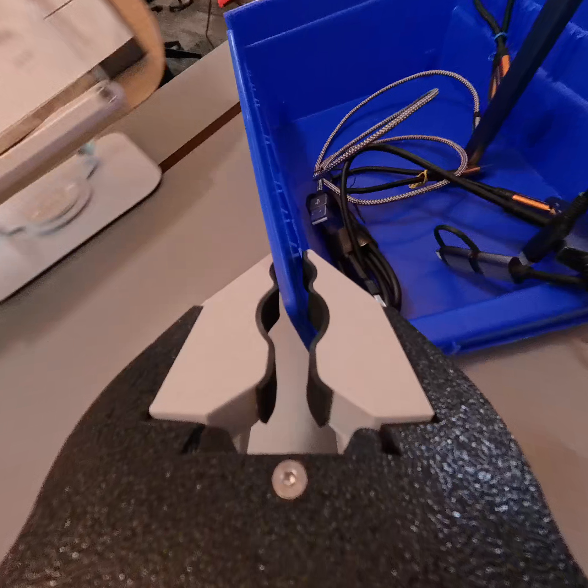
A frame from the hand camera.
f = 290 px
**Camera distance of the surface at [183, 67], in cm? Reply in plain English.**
The z-distance from the camera to the surface at [183, 67] is 202.5 cm.

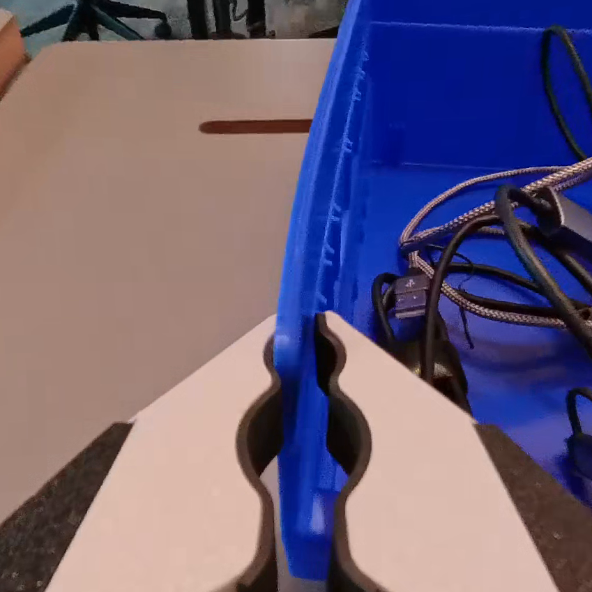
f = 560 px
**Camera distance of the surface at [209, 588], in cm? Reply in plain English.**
The z-distance from the camera to the surface at [209, 588] is 6.4 cm.

